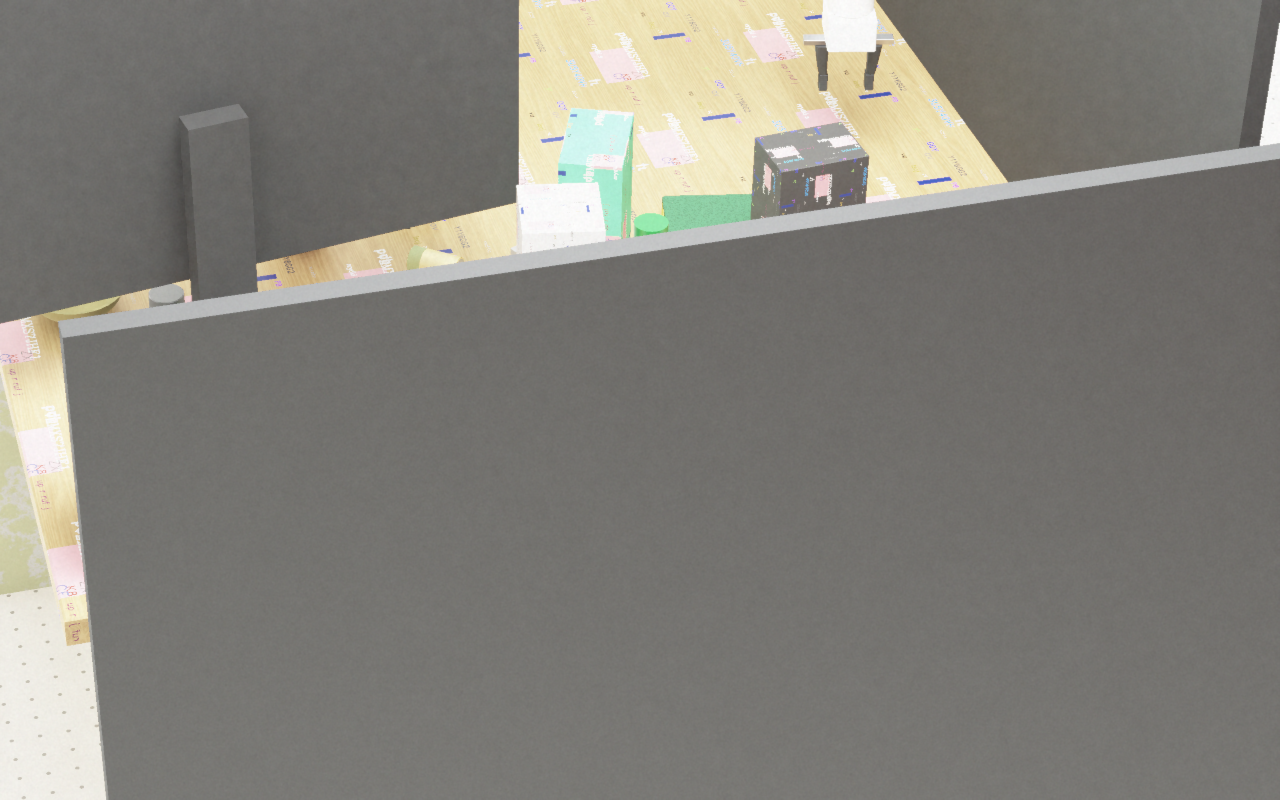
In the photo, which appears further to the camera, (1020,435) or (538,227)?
(538,227)

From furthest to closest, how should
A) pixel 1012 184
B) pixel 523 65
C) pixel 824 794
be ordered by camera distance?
pixel 523 65
pixel 824 794
pixel 1012 184

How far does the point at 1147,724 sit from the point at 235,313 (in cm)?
90.9

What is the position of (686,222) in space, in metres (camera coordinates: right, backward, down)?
(0.046, -3.150, -0.174)

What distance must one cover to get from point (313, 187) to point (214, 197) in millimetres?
110

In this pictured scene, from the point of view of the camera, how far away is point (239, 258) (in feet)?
9.447

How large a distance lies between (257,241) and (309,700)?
0.670 metres

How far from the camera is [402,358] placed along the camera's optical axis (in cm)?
220.3

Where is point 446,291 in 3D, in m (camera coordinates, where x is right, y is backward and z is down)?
(-0.131, -2.181, -0.074)

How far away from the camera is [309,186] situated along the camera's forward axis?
9.523 ft

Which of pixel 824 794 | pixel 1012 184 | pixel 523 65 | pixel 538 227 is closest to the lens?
pixel 1012 184

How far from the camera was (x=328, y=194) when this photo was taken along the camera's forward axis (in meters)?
2.917

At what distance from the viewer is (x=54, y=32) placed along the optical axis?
270.0 centimetres

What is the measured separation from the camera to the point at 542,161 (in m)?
3.281

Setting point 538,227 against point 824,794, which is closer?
point 824,794

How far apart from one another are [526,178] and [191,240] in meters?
0.492

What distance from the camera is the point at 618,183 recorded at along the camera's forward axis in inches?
117.04

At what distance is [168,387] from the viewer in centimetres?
216.0

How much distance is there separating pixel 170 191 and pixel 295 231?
135 millimetres

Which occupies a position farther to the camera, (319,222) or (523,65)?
(523,65)

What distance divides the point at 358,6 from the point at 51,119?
286 mm

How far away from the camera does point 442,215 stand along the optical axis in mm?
2987

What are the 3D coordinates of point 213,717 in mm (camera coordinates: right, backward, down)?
(-311, -2340, 231)
